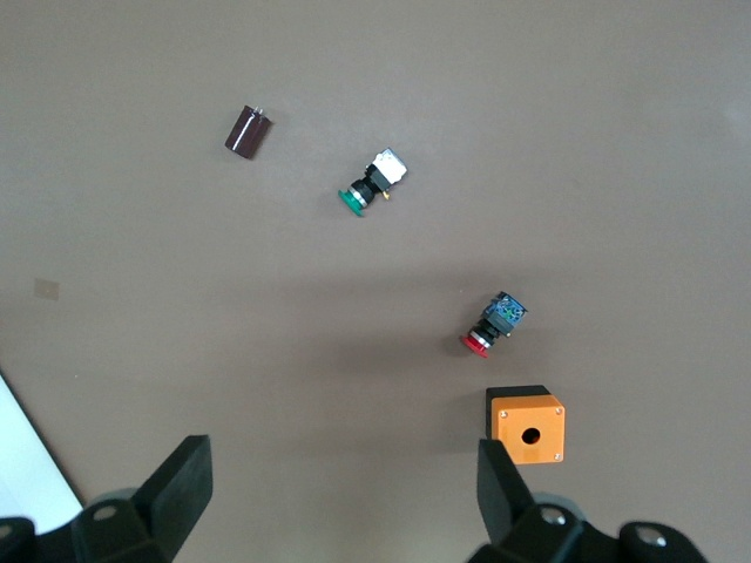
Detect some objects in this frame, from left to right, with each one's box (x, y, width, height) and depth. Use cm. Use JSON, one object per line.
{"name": "white panel", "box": [0, 378, 81, 156], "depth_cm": 58.8}
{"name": "dark brown cylinder", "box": [225, 106, 47, 54], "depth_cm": 50.0}
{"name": "orange box", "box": [486, 386, 80, 78], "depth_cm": 52.1}

